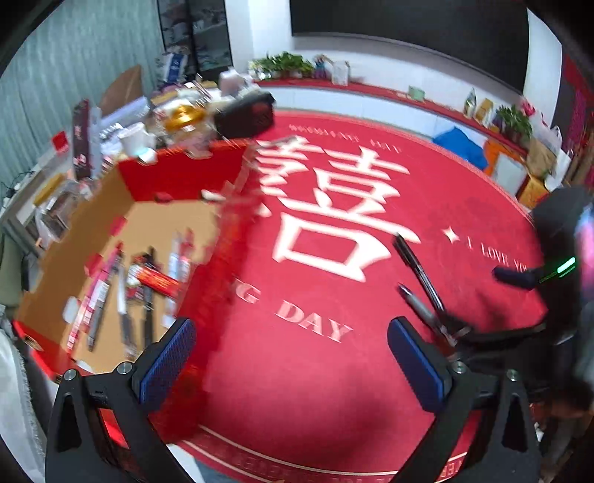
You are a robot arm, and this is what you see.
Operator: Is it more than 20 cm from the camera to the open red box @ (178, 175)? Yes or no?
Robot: Yes.
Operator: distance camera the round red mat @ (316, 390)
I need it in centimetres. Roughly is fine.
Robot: 16 cm.
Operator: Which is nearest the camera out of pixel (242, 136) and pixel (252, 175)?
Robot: Pixel (252, 175).
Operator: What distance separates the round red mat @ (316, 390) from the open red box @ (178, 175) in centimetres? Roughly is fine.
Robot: 31 cm.
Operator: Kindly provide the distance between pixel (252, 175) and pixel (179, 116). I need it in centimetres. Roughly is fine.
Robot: 26 cm.
